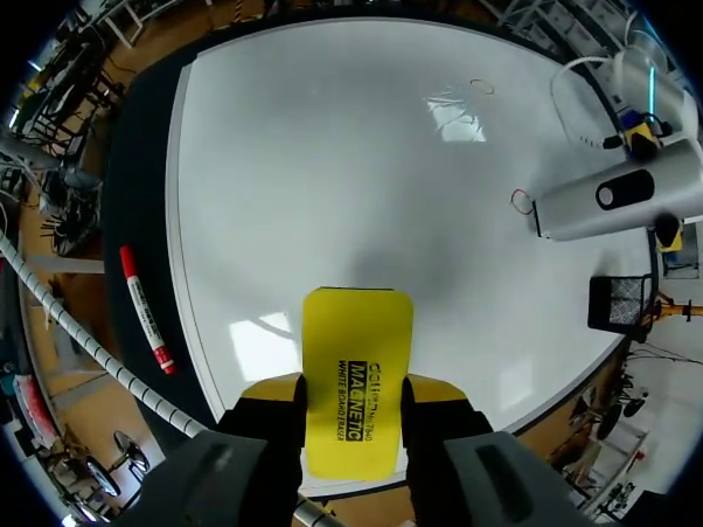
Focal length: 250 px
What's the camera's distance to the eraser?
113 mm
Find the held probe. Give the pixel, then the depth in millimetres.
not found
